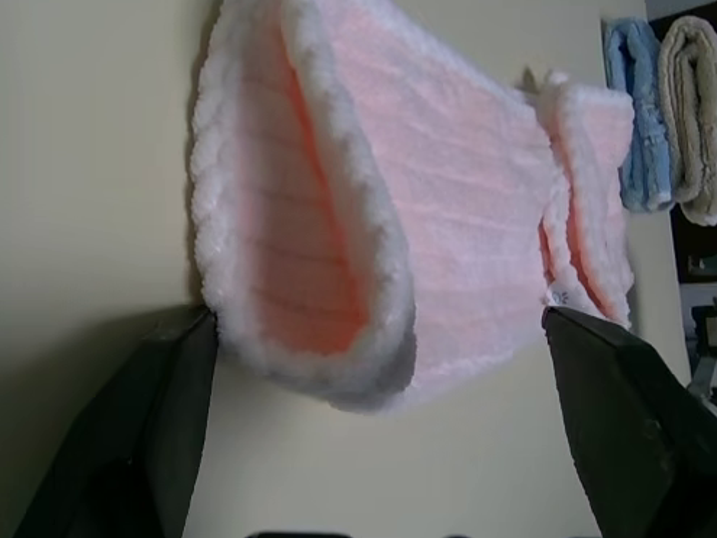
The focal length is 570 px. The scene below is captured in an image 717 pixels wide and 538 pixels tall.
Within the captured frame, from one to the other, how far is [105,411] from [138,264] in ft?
0.132

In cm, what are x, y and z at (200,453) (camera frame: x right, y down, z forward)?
(-3.0, 3.5, 10.7)

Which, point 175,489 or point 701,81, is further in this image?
point 701,81

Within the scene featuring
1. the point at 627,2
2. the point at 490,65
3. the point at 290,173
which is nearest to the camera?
the point at 290,173

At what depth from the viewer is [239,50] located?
13.2cm

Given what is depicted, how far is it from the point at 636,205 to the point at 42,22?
0.526 meters

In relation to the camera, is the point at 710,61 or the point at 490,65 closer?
the point at 490,65

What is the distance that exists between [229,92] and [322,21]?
1.13 inches

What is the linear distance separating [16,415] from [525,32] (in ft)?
1.077

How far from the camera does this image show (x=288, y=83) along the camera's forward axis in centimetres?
13.6

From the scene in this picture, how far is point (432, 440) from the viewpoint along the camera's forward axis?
211 millimetres

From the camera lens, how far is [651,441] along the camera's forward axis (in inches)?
3.20

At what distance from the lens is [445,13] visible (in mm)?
244

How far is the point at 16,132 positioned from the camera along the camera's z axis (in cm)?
9.6

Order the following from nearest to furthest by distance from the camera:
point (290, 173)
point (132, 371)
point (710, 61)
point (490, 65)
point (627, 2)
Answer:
point (132, 371) → point (290, 173) → point (490, 65) → point (710, 61) → point (627, 2)

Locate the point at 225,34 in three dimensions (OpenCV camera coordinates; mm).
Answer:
(-31, -55, 131)

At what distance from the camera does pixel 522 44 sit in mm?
326

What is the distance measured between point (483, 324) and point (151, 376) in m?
0.148

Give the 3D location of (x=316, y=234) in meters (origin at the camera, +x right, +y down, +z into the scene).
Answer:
(-0.010, -0.008, 0.135)

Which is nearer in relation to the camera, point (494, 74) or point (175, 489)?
point (175, 489)

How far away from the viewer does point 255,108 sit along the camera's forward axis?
0.133 meters

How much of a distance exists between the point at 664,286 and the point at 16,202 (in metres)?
0.725

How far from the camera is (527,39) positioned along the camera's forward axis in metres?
0.337
